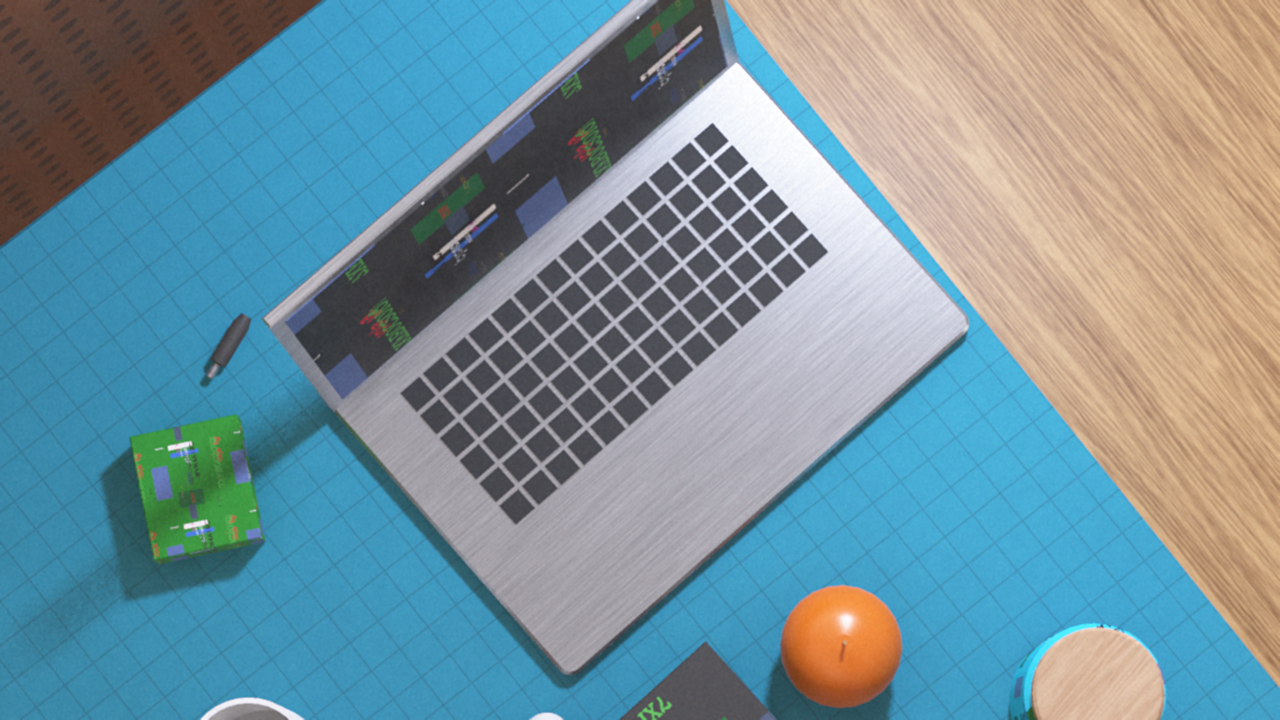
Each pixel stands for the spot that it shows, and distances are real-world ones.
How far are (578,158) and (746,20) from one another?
89.8 cm

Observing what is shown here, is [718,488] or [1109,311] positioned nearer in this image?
[718,488]

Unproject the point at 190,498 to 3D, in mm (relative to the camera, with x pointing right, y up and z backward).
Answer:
(-280, -86, -2473)

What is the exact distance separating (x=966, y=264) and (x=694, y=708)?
97.0 centimetres

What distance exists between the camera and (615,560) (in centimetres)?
248.7

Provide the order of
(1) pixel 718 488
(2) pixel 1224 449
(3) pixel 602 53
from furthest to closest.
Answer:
(2) pixel 1224 449, (1) pixel 718 488, (3) pixel 602 53

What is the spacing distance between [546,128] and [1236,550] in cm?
109.7

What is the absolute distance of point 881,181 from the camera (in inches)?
130.29

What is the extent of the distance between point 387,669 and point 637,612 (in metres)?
0.161

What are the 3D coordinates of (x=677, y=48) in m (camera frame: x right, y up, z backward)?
(0.023, 0.191, -2.424)

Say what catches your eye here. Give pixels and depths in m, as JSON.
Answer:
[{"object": "laptop", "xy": [616, 326], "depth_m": 2.507}, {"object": "plug", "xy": [229, 344], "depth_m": 2.505}]

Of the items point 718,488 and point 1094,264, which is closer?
point 718,488

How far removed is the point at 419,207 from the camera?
7.604 feet

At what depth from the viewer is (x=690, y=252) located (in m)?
2.512

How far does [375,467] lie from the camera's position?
8.224 feet

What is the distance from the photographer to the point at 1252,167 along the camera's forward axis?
3312mm

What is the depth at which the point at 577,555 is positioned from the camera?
2.488 m

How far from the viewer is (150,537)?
2469mm
